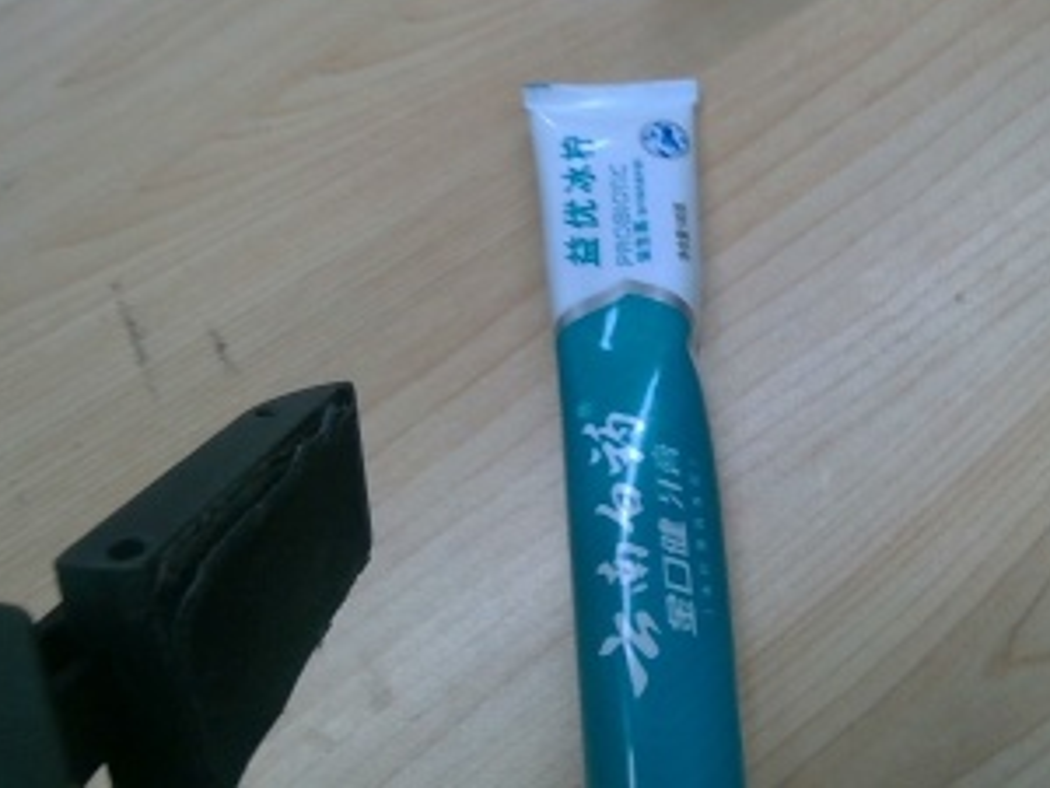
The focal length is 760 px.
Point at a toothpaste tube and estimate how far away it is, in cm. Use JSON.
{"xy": [610, 131], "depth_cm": 19.2}
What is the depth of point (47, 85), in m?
0.244
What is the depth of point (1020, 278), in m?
0.181
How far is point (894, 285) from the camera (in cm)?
18.5
